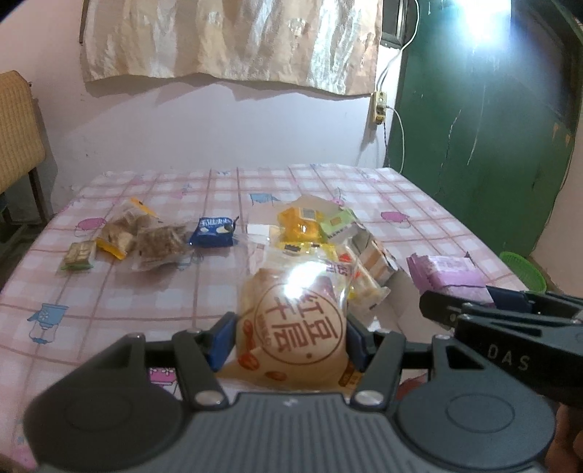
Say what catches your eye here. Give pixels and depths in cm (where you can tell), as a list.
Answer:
- clear-wrapped round bread packet [295, 328]
- blue cookie packet [215, 237]: 36.0 cm

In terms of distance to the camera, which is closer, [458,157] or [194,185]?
[194,185]

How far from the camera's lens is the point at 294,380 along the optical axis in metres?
0.11

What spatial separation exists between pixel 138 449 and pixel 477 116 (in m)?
1.01

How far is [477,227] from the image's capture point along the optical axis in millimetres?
772

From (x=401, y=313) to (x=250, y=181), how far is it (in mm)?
434

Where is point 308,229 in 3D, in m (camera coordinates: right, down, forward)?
(0.023, -0.032, 0.355)

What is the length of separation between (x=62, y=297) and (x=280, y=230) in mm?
338

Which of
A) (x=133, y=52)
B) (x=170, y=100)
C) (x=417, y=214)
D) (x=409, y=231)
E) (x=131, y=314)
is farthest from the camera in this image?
(x=170, y=100)

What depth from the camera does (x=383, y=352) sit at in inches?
3.40

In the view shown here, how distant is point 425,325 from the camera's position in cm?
24.8

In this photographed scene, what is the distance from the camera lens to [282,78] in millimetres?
901

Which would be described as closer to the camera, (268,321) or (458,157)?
(268,321)

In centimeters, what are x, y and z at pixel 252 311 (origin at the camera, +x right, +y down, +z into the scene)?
(-1.8, 2.7, 12.5)

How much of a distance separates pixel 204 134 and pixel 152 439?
1145mm

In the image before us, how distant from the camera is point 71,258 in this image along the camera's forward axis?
290 millimetres

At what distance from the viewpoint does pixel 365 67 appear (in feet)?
3.11

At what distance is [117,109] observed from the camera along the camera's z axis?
32.03 inches
